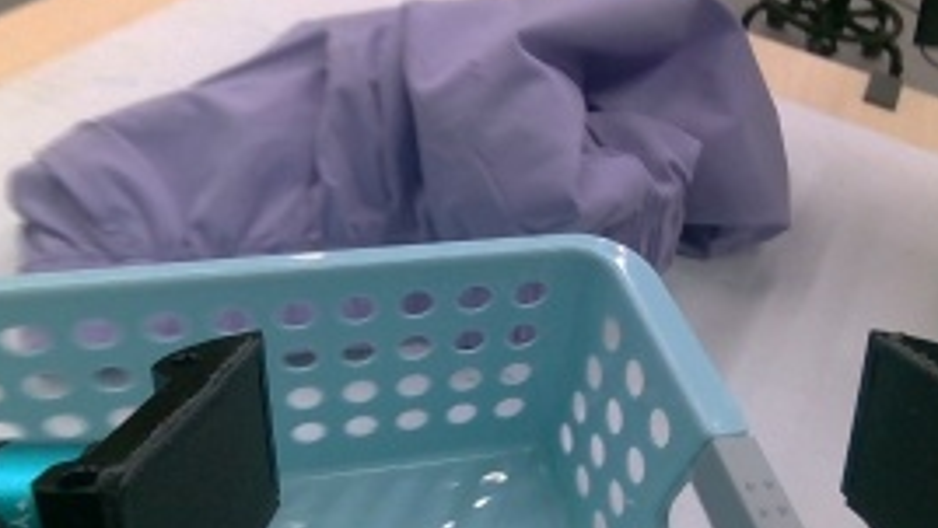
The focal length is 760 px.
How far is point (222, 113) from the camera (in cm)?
26.4
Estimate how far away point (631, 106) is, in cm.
29.0
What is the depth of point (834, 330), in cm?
31.0
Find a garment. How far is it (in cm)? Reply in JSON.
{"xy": [453, 113], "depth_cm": 23.0}
